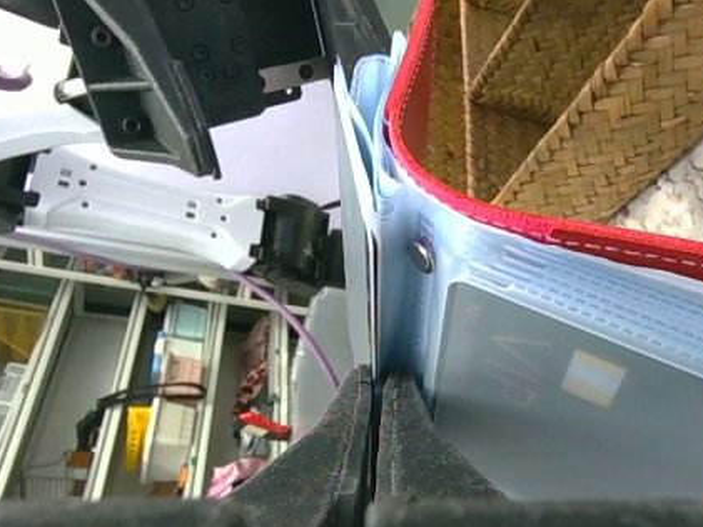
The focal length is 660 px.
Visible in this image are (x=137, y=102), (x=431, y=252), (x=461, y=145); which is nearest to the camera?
(x=431, y=252)

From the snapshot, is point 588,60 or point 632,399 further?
point 588,60

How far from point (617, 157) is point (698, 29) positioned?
0.065 metres

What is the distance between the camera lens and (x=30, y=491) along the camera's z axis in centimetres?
235.1

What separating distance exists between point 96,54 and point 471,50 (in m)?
0.223

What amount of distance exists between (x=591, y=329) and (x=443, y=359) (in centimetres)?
3.0

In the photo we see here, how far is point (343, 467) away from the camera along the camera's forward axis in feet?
0.290

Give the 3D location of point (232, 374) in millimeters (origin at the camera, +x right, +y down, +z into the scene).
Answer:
(-556, 528, 3140)

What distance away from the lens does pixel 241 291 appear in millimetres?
2984

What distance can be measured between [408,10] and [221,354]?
99.58 inches

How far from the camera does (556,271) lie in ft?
0.336

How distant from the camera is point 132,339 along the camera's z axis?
2830 millimetres

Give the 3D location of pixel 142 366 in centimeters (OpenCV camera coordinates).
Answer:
(-86.2, 43.0, 278.6)

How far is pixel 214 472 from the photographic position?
8.079ft

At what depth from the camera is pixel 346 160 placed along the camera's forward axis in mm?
132

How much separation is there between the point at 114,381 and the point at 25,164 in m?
2.305

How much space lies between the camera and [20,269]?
2.843 m

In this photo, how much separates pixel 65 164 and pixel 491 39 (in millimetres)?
367

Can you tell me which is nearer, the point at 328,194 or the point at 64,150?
the point at 64,150

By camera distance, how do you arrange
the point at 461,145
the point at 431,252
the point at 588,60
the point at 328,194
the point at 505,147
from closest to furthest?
the point at 431,252, the point at 588,60, the point at 505,147, the point at 461,145, the point at 328,194

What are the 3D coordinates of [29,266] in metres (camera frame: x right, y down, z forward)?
(-1.327, 0.014, 2.828)

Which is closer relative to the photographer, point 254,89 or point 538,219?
point 538,219

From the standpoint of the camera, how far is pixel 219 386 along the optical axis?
9.491 ft
